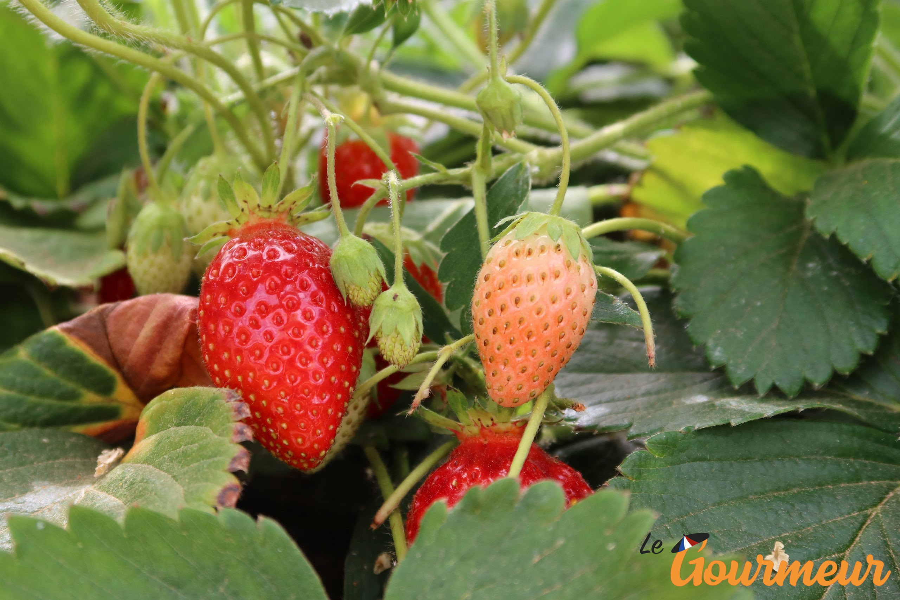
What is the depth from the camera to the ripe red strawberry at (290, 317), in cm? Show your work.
Edges: (219, 178), (328, 450)
Physical span across the view ≈ 4.8 cm
Span in the image = √((328 − 219)² + (450 − 178)²) = 293 px
Focal length ≈ 1750 px
Distance = focal length × physical span ÷ span in the image = 1750 × 4.8 ÷ 293 = 28.7 cm
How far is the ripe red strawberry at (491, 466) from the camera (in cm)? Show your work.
Edges: (405, 533), (591, 489)
Physical span across the view ≈ 3.1 cm
Span in the image = √((591 − 405)² + (533 − 489)²) = 191 px
Distance = focal length × physical span ÷ span in the image = 1750 × 3.1 ÷ 191 = 28.4 cm
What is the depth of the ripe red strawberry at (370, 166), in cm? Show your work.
Edges: (319, 170), (418, 170)
Physical span across the view ≈ 2.1 cm
Span in the image = 418 − 319 = 99 px
Distance = focal length × physical span ÷ span in the image = 1750 × 2.1 ÷ 99 = 37.1 cm
